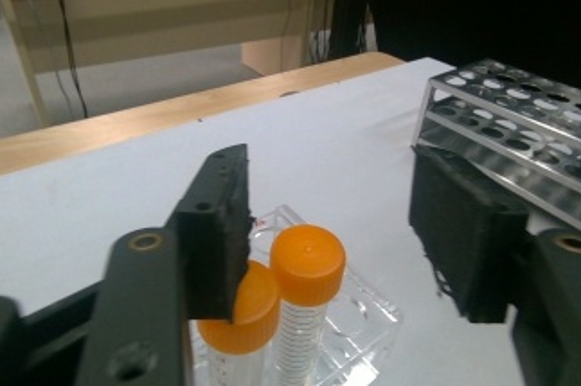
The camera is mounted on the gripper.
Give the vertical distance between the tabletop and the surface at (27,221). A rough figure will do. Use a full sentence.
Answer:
The surface at (27,221) is 0 mm above the tabletop.
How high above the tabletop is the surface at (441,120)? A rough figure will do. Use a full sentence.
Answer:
Relative to the tabletop, the height of the surface at (441,120) is 41 mm.
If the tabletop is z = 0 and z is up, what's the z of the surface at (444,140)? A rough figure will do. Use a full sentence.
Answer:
The surface at (444,140) is 22 mm above the tabletop.
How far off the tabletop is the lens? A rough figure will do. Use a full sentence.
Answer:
The camera is 195 mm above the tabletop.
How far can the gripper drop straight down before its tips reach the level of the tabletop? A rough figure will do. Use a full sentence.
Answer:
The tool tip's height over the tabletop is 126 mm.
